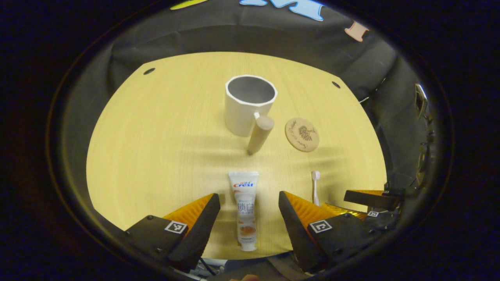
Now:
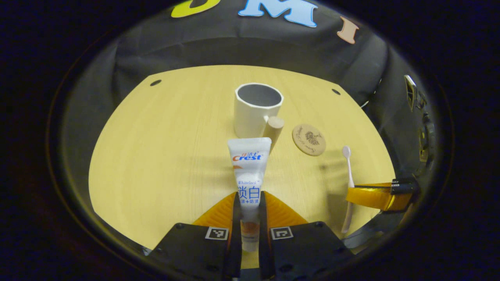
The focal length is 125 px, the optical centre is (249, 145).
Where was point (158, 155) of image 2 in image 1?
[150, 148]
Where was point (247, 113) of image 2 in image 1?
[237, 110]
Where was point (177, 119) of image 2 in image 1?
[169, 110]
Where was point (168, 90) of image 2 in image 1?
[162, 79]
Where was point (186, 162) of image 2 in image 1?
[177, 156]
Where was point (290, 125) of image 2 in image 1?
[284, 118]
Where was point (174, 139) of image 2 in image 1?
[165, 131]
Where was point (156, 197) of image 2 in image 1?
[150, 190]
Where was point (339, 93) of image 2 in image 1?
[339, 87]
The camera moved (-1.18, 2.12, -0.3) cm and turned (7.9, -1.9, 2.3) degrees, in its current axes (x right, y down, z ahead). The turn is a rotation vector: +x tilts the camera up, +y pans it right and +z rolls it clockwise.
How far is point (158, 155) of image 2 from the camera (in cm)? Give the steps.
Same point in image 1: (150, 148)
Lens distortion: too large to triangulate
Depth ≈ 21.9 cm
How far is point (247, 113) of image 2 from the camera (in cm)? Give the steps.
Same point in image 1: (237, 110)
Lens distortion: too large to triangulate
Depth ≈ 20.1 cm
